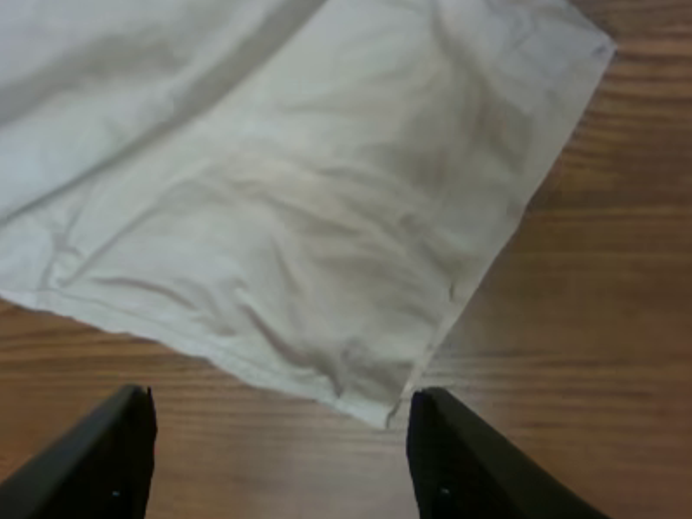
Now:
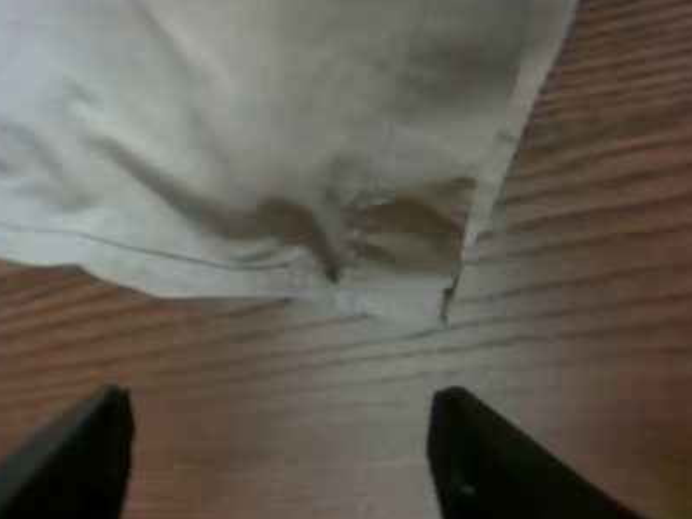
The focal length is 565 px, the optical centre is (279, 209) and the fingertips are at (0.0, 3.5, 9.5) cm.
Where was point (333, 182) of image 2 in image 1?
[348, 349]
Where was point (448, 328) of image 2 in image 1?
[391, 431]
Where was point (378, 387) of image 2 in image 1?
[357, 457]
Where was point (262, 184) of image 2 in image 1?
[315, 343]
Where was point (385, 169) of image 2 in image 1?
[373, 349]
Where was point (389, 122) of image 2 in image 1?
[379, 330]
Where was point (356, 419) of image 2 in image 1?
[342, 474]
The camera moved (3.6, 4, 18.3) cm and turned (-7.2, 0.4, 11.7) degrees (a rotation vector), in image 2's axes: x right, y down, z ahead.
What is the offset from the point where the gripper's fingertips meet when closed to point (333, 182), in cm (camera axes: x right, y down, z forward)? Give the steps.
In image 1: (348, 349)
Lens distortion: small
With the camera's turn undone = (348, 349) rotated by (7.2, -0.4, -11.7) degrees = (362, 260)
Shift in y = 260 − 182 = 78 px
Pixels from centre = 260 − 209 = 51 px
Depth = (focal length × move down − pixels from centre × move ahead) / shift = (565 × 4 − 51 × 18.3) / 78 = (2260 − 933.3) / 78 = 1326.7 / 78 = 17.0 cm
Right of the camera = (x − centre x) × depth / focal length = (333 − 279) × 17.0 / 565 = 1.6 cm
Down from the camera = (y − centre y) × depth / focal length = (182 − 209) × 17.0 / 565 = -0.8 cm
Offset = (right, down, depth) − fingertips = (1.6, -0.8, 17.0) − (0.0, 3.5, 9.5) = (1.6, -4.3, 7.5) cm
Would the fingertips close on that exact spot? no
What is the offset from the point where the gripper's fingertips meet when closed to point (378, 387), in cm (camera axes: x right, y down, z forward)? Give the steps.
In image 1: (357, 457)
Lens distortion: small, but the parallax is too slight for a reliable depth
Depth by eye ≈ 19.3 cm
Right of the camera = (x − centre x) × depth / focal length = (378 − 279) × 19.3 / 565 = 3.4 cm
Down from the camera = (y − centre y) × depth / focal length = (387 − 209) × 19.3 / 565 = 6.1 cm
Offset = (right, down, depth) − fingertips = (3.4, 6.1, 19.3) − (0.0, 3.5, 9.5) = (3.4, 2.6, 9.8) cm
Would the fingertips close on that exact spot? no
